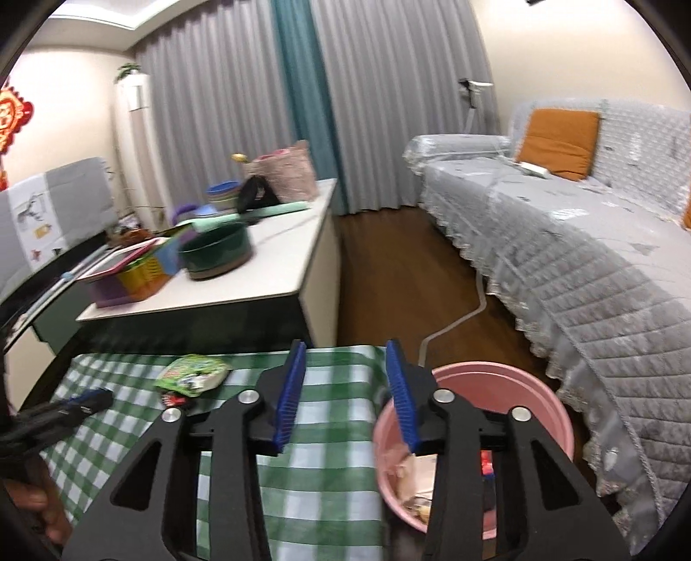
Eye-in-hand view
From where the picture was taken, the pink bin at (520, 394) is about 11.6 inches away.
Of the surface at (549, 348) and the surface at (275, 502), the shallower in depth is the surface at (275, 502).
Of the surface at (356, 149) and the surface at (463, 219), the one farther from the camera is the surface at (356, 149).
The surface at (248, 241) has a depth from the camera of 17.9 inches.
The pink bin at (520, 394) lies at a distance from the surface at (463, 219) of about 33.0 inches.
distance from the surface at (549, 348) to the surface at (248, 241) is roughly 27.8 inches
